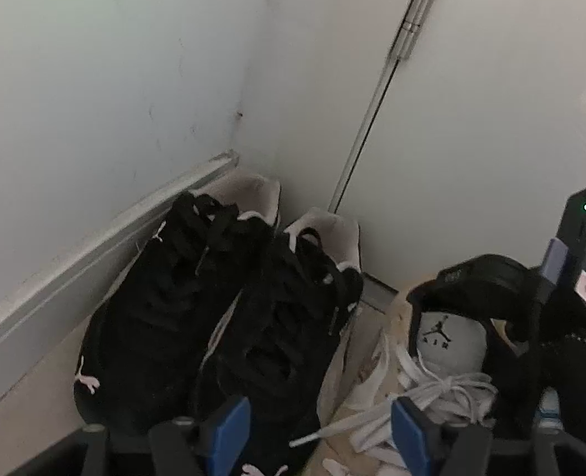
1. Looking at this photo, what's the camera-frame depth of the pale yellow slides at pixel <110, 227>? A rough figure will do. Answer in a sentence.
The camera can't see the pale yellow slides from here.
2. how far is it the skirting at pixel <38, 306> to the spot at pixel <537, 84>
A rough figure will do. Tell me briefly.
About 37 centimetres apart.
